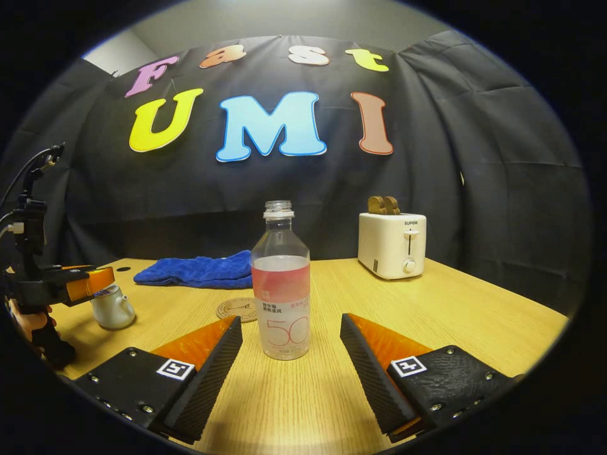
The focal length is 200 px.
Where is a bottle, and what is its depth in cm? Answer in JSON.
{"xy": [281, 287], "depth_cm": 16.0}
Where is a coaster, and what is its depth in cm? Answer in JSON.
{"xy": [239, 309], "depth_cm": 30.4}
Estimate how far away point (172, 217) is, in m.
0.608
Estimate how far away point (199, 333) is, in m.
0.105
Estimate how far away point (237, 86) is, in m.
0.536
